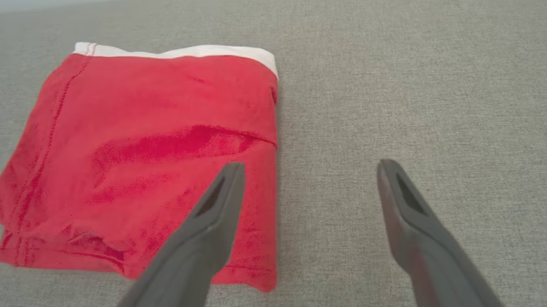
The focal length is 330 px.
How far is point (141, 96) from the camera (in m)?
0.22
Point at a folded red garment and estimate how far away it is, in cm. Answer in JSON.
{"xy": [146, 150], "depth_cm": 20.0}
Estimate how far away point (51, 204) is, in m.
0.19
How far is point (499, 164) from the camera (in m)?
0.23
